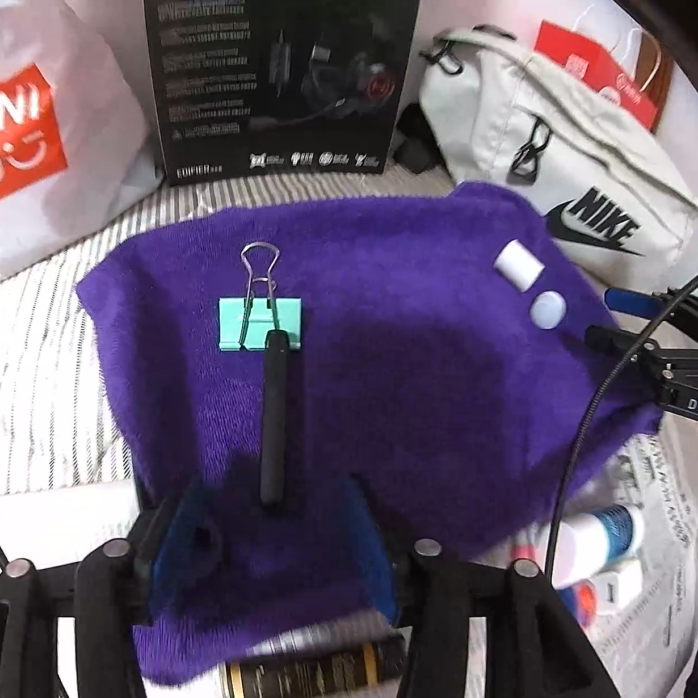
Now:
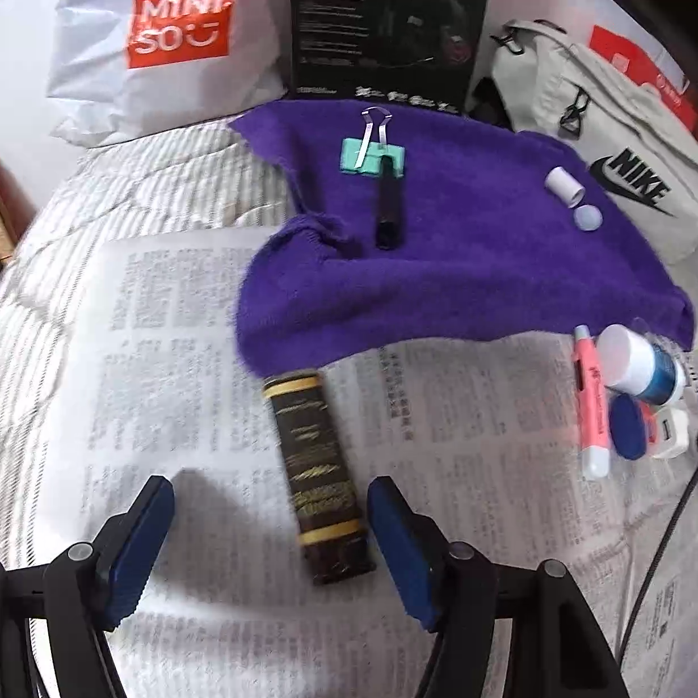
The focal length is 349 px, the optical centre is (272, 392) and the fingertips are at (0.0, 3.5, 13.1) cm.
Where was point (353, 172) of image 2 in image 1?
[236, 348]
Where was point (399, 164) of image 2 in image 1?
[295, 328]
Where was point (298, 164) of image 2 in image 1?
[154, 382]
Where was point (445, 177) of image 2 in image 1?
[362, 315]
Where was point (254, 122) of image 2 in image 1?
[101, 291]
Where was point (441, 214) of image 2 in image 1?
[357, 414]
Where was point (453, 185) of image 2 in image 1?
[374, 330]
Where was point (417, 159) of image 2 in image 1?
[323, 288]
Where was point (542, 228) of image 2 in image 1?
[492, 361]
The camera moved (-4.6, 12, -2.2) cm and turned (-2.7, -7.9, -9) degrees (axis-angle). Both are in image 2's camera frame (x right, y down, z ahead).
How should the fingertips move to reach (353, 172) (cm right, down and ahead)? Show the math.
Same point in image 1: (236, 348)
Lens distortion: too large to triangulate
Depth ~ 20.1 cm
Right of the camera ~ 5.6 cm
Down from the camera ~ -15.1 cm
Offset = (right, down, depth) - fingertips = (5.6, -15.1, 20.1) - (0.0, 3.5, 13.1) = (5.6, -18.6, 7.0) cm
Would closing now pinch that exact spot? no
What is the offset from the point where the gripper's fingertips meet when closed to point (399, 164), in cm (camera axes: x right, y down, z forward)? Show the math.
Same point in image 1: (295, 328)
Lens distortion: too large to triangulate
Depth ~ 19.2 cm
Right of the camera ~ 8.8 cm
Down from the camera ~ -15.8 cm
Offset = (right, down, depth) - fingertips = (8.8, -15.8, 19.2) - (0.0, 3.5, 13.1) = (8.8, -19.3, 6.1) cm
Would closing now pinch that exact spot? no
